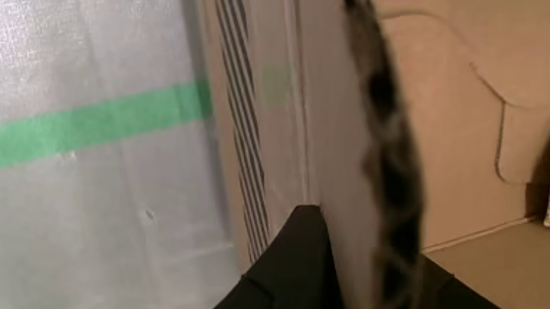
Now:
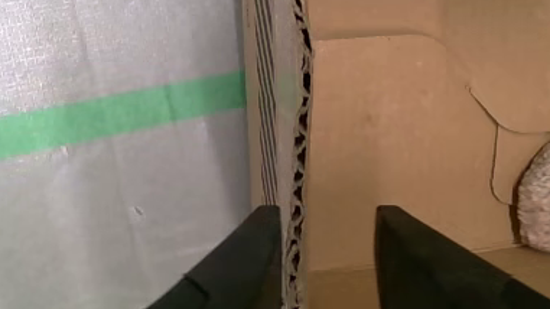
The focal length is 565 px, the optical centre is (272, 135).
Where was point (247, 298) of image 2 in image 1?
on the gripper
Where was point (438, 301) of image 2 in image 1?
on the gripper
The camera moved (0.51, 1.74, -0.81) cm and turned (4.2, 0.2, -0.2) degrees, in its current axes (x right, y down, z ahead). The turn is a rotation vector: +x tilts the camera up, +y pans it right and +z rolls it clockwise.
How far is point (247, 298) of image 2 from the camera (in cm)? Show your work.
Match in image 1: it moves with the camera, so can't triangulate
Depth by eye ≈ 6.8 cm
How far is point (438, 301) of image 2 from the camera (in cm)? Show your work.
Match in image 1: it moves with the camera, so can't triangulate
Depth by eye ≈ 7.2 cm
